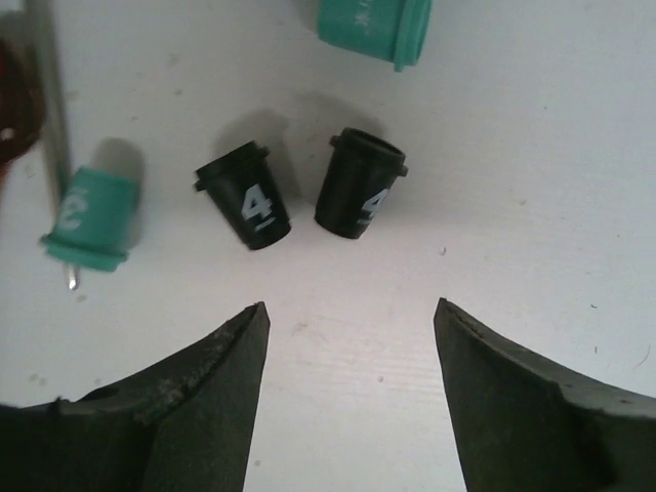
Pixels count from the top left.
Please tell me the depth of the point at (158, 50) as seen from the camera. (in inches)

Approximately 7.2 inches.

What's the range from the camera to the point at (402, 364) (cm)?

Approximately 21.7 centimetres.

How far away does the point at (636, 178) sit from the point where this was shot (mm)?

Approximately 193 millimetres.

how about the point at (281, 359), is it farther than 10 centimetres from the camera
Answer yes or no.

Yes.

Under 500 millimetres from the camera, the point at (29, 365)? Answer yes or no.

Yes.

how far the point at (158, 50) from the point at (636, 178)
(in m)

Approximately 0.236 metres.

